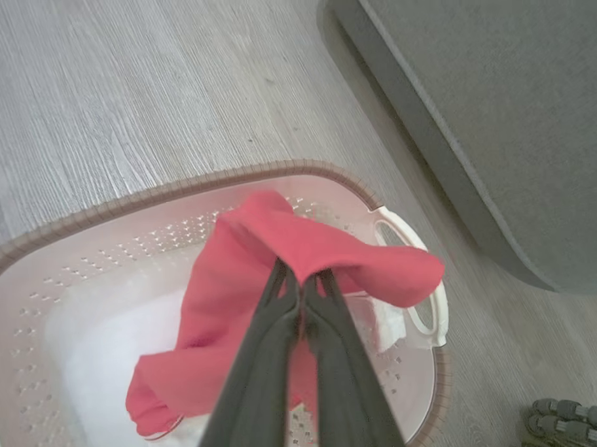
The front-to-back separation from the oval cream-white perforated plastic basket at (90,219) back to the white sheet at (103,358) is seven centimetres.
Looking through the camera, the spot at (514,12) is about twenty-four centimetres away.
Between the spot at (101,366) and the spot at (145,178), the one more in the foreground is the spot at (101,366).
